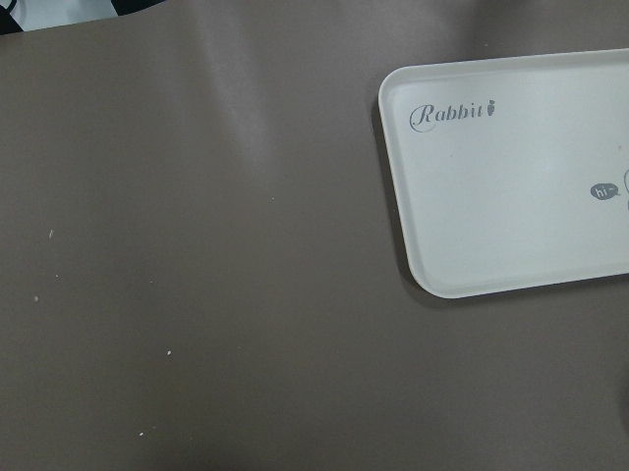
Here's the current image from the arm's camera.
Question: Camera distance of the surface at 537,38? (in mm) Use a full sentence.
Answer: From the viewpoint of this photo, the surface at 537,38 is 463 mm away.

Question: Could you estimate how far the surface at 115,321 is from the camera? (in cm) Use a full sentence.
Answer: Looking through the camera, the surface at 115,321 is about 37.4 cm away.

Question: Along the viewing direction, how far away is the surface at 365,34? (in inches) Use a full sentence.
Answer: From the viewpoint of this photo, the surface at 365,34 is 17.7 in away.

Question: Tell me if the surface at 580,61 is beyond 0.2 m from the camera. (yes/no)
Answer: yes

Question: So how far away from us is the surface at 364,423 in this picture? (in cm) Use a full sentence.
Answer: The range from the camera to the surface at 364,423 is 37.1 cm.

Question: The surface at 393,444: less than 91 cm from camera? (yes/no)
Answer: yes

